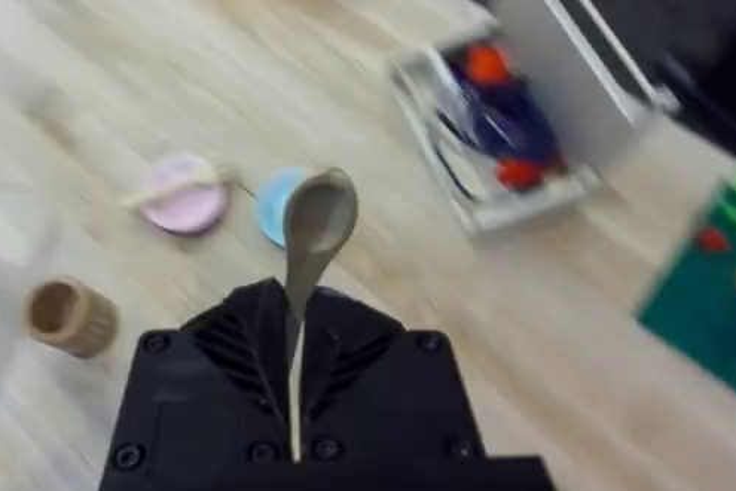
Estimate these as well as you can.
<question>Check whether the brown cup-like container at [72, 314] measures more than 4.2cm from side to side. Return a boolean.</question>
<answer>true</answer>
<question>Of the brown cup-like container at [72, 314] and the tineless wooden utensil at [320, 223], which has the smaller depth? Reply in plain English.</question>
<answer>Of the two, the brown cup-like container at [72, 314] and the tineless wooden utensil at [320, 223], the one nearest the camera is the tineless wooden utensil.</answer>
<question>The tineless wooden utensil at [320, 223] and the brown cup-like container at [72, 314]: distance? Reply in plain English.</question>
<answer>The estimated distance from the brown cup-like container at [72, 314] to the tineless wooden utensil at [320, 223] is 37.5cm.</answer>
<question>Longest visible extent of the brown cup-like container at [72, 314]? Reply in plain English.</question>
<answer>The length of the brown cup-like container at [72, 314] is about 8.0cm.</answer>
